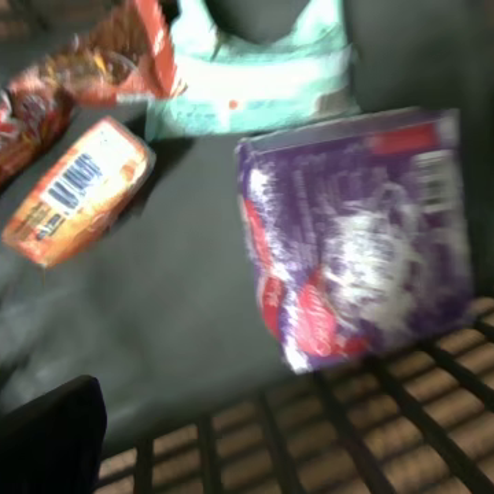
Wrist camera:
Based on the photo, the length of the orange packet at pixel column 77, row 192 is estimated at seven centimetres.
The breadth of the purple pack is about twelve centimetres.
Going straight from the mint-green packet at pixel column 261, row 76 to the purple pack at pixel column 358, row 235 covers ten centimetres.
